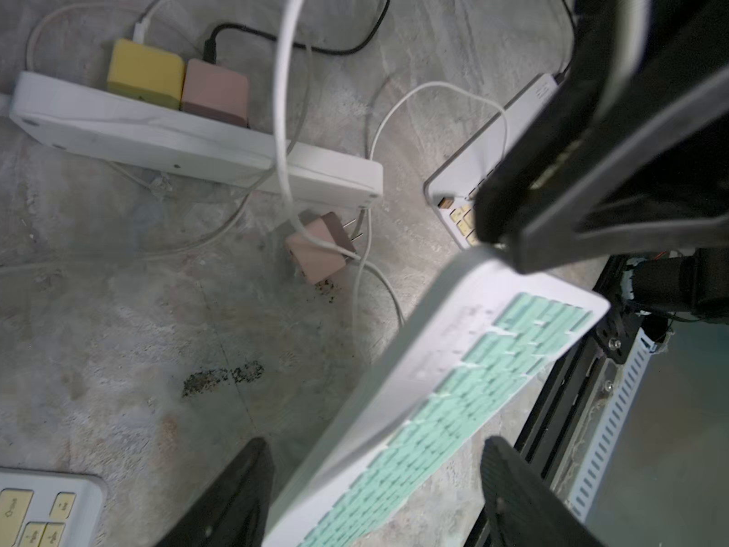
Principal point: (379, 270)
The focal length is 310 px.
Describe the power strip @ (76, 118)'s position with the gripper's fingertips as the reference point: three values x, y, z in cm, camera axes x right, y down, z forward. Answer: (-17.1, -13.6, 8.0)
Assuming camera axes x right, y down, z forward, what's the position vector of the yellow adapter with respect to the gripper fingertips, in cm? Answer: (-15.3, -18.0, 11.0)
